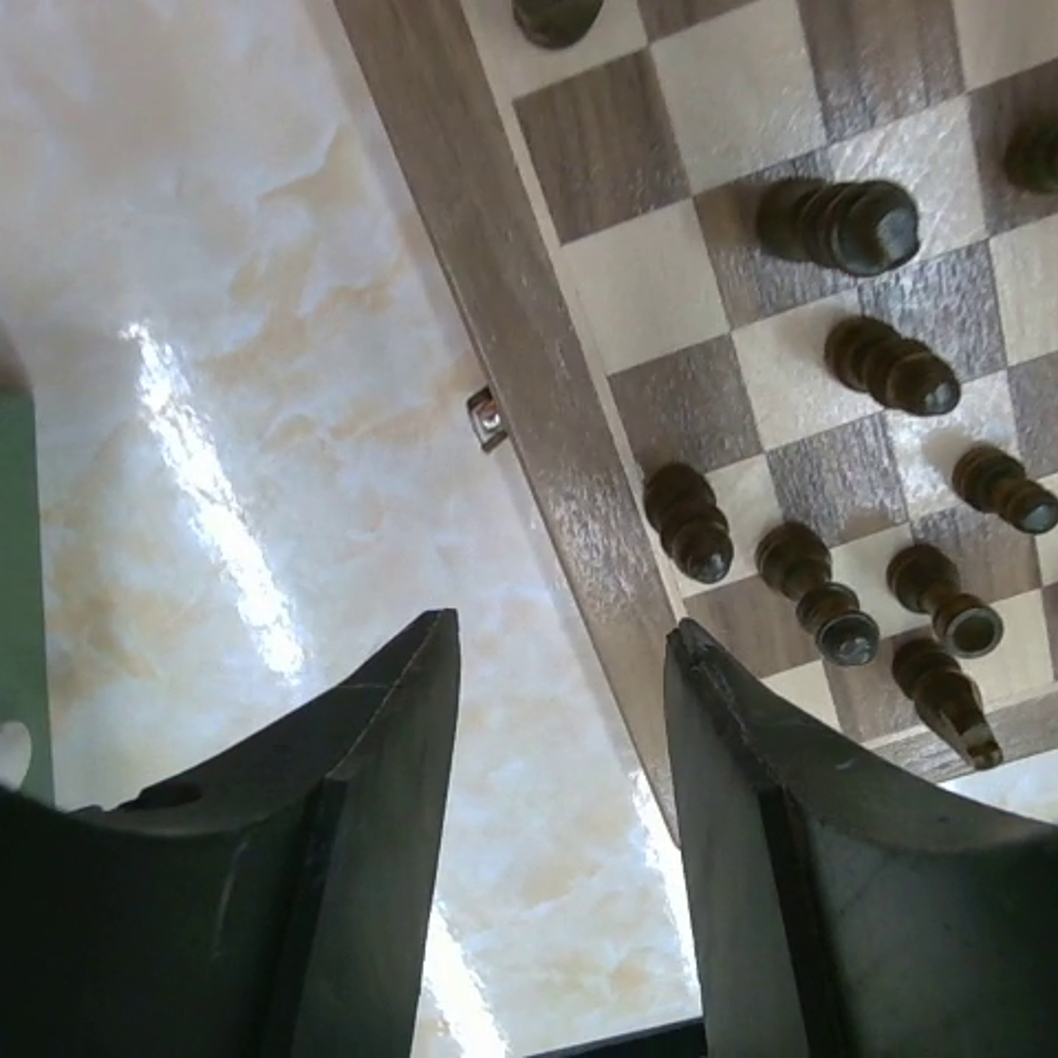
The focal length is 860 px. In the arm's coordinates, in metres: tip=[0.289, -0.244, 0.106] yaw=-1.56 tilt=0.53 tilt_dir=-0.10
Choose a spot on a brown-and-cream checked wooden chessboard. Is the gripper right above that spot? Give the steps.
Brown-and-cream checked wooden chessboard: at (644, 137)
Spot straight below the gripper: (542, 518)
Offset right in the image: about 0.023 m
Offset up in the image: about 0.085 m
Image right, in the arm's axes = (cos(yaw), sin(yaw)) = (cos(-1.56), sin(-1.56)) = (0.011, -1.000)
Image up, in the arm's axes = (-sin(yaw), cos(yaw)) = (1.000, 0.011)
Move = offset right * image right + offset up * image up = 0.023 * (0.011, -1.000) + 0.085 * (1.000, 0.011) = (0.085, -0.022) m
Target = tip + move = (0.289, -0.244) + (0.085, -0.022) = (0.374, -0.266) m
Length of the move = sqrt(0.085^2 + (-0.022)^2) = 0.088 m
Lined up (within 0.02 m)? 0.088 >= 0.02, so no
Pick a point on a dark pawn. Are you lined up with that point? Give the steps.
Dark pawn: at (792, 556)
Spot straight below the gripper: (542, 518)
Offset right in the image: about 0.059 m
Offset up in the image: about -0.007 m
Image right, in the arm's axes = (cos(yaw), sin(yaw)) = (cos(-1.56), sin(-1.56)) = (0.011, -1.000)
Image up, in the arm's axes = (-sin(yaw), cos(yaw)) = (1.000, 0.011)
Move = offset right * image right + offset up * image up = 0.059 * (0.011, -1.000) + (-0.007) * (1.000, 0.011) = (-0.006, -0.059) m
Target = tip + move = (0.289, -0.244) + (-0.006, -0.059) = (0.283, -0.303) m
Length of the move = sqrt((-0.006)^2 + (-0.059)^2) = 0.059 m
Lined up (within 0.02 m)? 0.059 >= 0.02, so no
